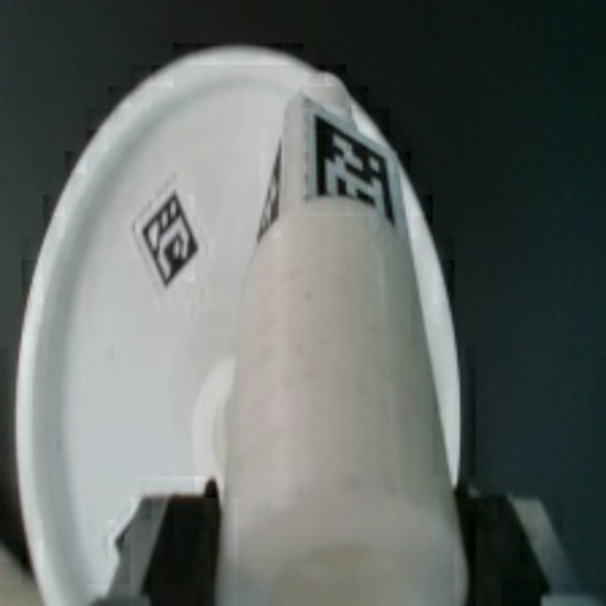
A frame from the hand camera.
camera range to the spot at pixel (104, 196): 0.199 m.
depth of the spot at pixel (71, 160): 0.204 m.
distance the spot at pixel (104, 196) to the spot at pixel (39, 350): 0.050 m.
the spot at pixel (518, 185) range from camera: 0.218 m.
